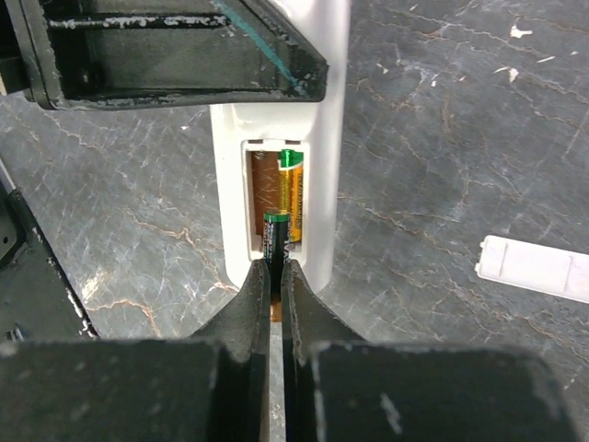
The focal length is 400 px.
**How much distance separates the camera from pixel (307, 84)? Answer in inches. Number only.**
4.8

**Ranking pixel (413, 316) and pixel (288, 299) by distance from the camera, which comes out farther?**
pixel (413, 316)

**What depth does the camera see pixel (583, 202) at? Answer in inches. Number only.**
8.2

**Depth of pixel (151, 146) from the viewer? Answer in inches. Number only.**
12.3

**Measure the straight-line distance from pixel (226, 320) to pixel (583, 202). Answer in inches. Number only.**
8.2

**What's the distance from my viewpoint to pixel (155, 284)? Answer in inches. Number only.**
11.6

